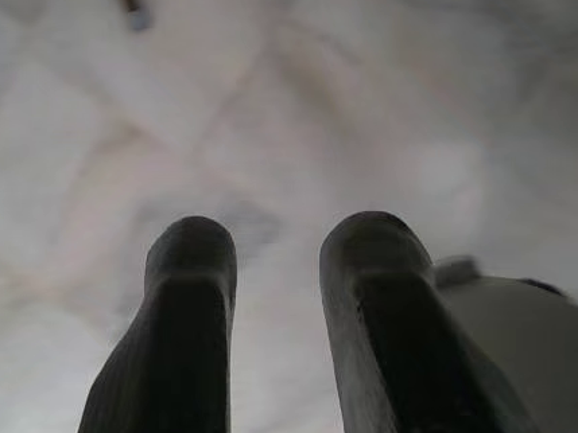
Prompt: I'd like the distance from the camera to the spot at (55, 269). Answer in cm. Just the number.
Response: 65.9

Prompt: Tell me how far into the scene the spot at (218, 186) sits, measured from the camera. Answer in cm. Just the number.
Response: 62.4

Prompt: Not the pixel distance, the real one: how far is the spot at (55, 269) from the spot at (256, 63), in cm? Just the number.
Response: 34.7

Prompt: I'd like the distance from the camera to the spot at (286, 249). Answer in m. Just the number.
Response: 0.622

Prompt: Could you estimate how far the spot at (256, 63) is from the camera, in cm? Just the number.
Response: 61.3

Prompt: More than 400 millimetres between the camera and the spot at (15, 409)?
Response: Yes.

